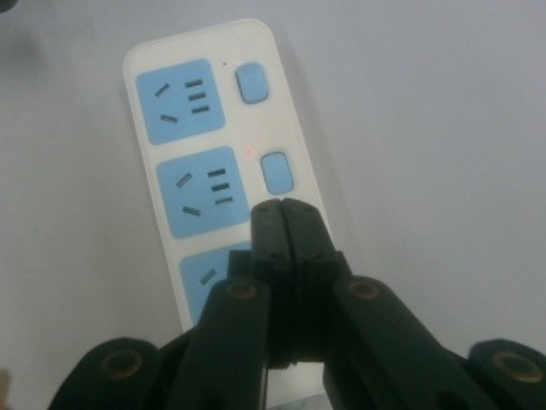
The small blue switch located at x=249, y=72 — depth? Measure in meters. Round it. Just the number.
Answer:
0.16
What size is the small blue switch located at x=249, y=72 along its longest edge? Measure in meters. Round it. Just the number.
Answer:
0.02
